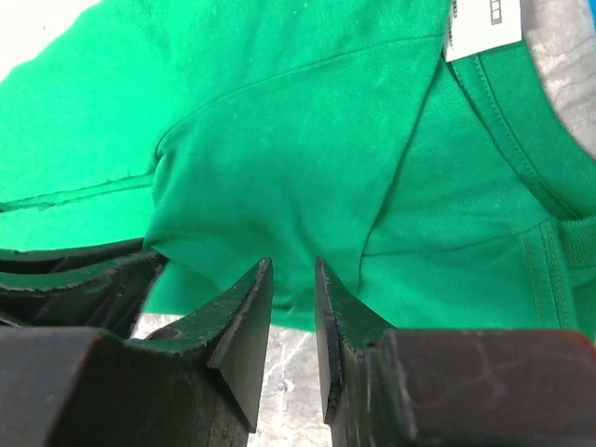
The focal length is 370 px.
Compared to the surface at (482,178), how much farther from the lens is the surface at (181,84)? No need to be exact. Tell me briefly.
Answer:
7 centimetres farther.
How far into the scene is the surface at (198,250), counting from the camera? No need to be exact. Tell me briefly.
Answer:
The depth is 24 centimetres.
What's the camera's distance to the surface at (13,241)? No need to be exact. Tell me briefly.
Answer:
About 41 centimetres.
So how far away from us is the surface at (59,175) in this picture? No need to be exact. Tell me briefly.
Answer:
It's roughly 34 centimetres from the lens.
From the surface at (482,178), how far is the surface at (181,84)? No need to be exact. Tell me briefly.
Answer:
Approximately 18 centimetres.
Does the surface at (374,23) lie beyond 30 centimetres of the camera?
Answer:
no
